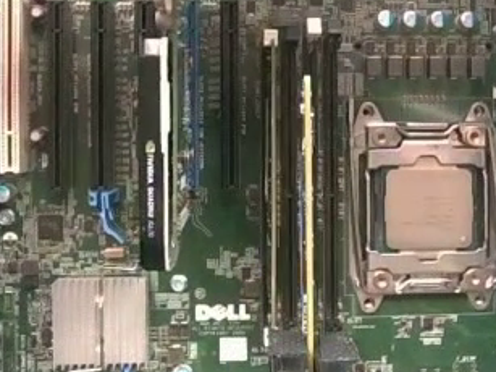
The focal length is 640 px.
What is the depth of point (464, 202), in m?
0.31
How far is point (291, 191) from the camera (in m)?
0.31
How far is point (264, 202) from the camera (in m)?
0.31
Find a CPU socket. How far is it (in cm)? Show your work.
Location: (427, 230)
Edge pixels: (427, 123), (427, 293)
Size in pixels = 293 - 123 = 170 px
Actual size: about 8.3 cm
Depth = focal length * actual size / size in pixels = 640 * 8.3 / 170 = 31.2 cm
